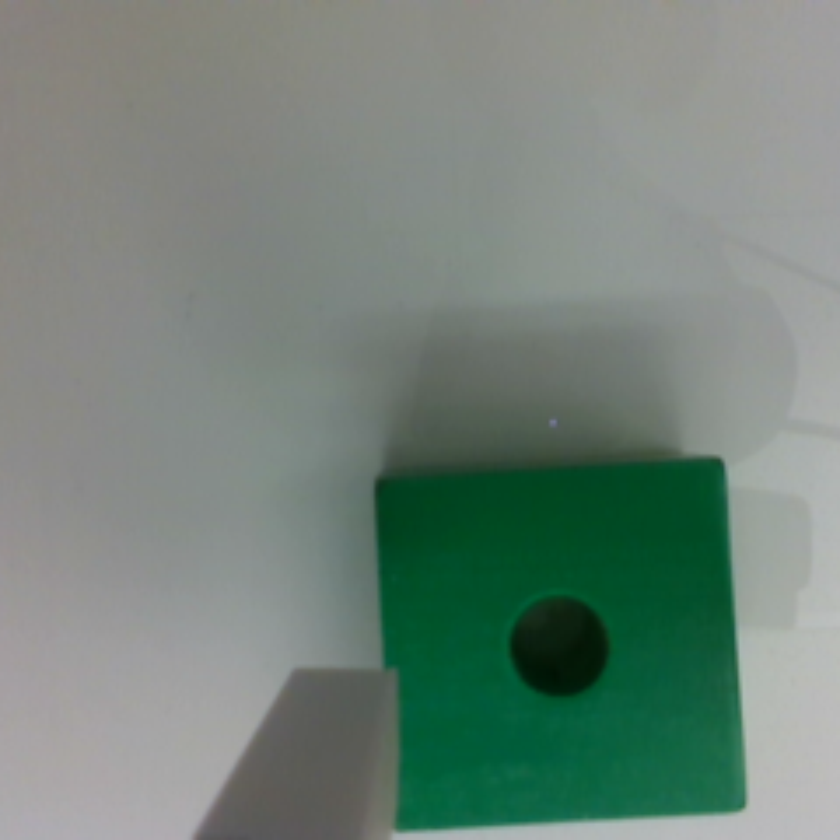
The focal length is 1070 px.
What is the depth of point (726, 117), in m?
0.210
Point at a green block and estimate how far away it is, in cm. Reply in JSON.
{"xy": [558, 621], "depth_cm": 19.9}
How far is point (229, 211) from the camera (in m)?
0.210
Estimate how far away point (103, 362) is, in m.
0.210
